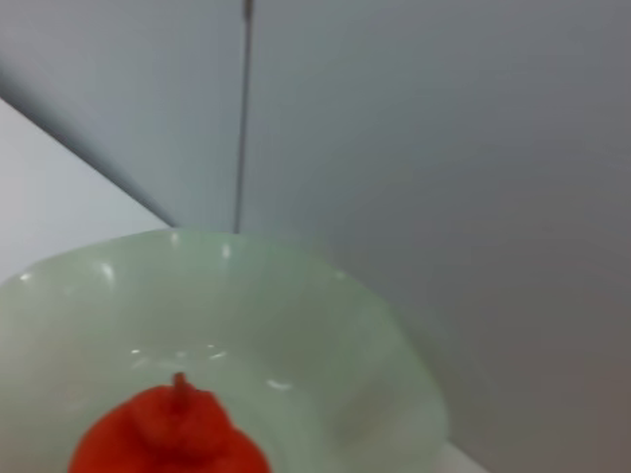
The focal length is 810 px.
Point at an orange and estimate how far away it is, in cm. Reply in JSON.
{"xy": [171, 462], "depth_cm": 31.2}
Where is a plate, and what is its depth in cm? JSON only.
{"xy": [341, 348], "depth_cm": 39.7}
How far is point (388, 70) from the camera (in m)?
0.342
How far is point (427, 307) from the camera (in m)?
0.380
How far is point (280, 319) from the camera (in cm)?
41.7
